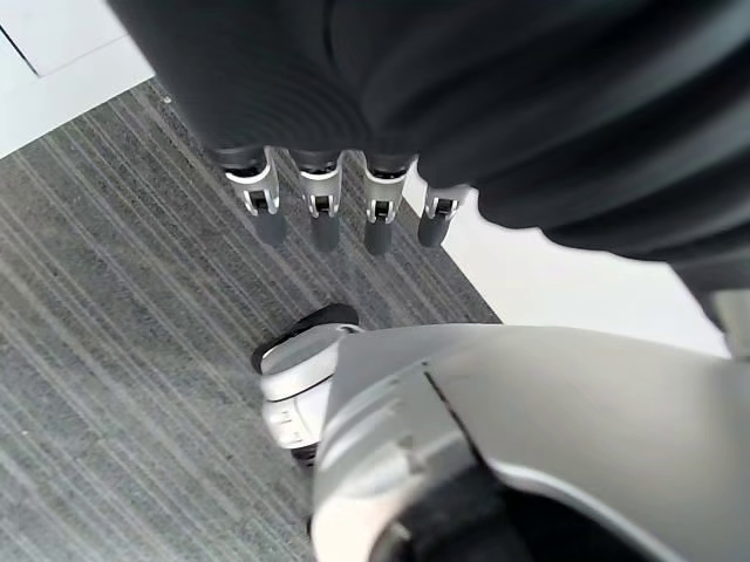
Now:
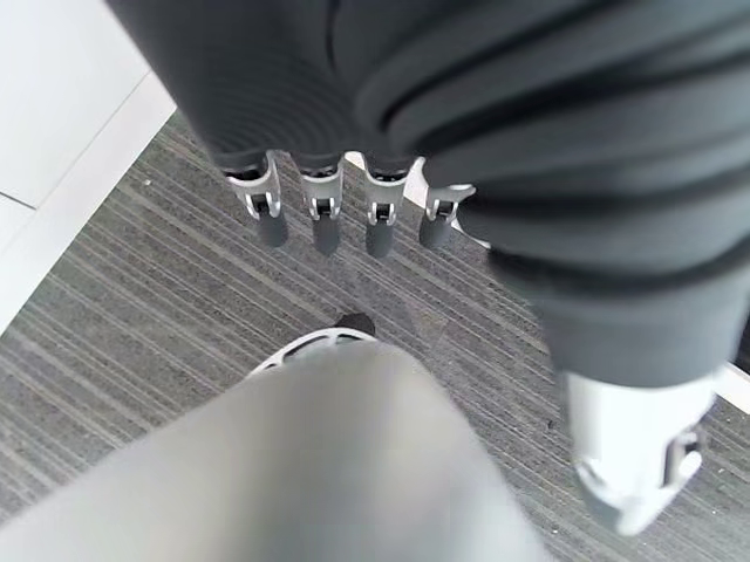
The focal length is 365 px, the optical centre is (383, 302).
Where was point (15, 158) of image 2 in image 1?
[47, 19]
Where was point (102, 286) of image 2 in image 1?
[80, 188]
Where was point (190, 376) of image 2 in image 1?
[152, 315]
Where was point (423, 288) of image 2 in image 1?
[410, 301]
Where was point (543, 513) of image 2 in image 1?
hidden
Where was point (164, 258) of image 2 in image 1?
[163, 184]
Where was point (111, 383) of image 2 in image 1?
[54, 297]
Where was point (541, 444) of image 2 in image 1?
hidden
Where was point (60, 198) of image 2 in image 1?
[68, 79]
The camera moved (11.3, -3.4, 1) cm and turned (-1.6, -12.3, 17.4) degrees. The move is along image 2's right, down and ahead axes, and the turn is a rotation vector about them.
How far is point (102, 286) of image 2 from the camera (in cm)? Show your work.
Match in image 1: (80, 188)
Lens distortion: small
Without the rotation = (80, 188) rotated by (1.6, 12.3, -17.4) degrees = (174, 266)
Shift in x = 174 - 102 = 72 px
Pixels from centre = 174 - 383 = -209 px
Depth = (focal length * move right - pixels from centre * move ahead) / shift = (365 * 11.3 - (-209) * 1) / 72 = (4124.5 - (-209)) / 72 = 4333.5 / 72 = 60.2 cm
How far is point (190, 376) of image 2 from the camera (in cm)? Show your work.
Match in image 1: (152, 315)
Lens distortion: small
Without the rotation = (152, 315) rotated by (1.6, 12.3, -17.4) degrees = (260, 355)
Shift in x = 260 - 190 = 70 px
Pixels from centre = 260 - 383 = -123 px
Depth = (focal length * move right - pixels from centre * move ahead) / shift = (365 * 11.3 - (-123) * 1) / 70 = (4124.5 - (-123)) / 70 = 4247.5 / 70 = 60.7 cm
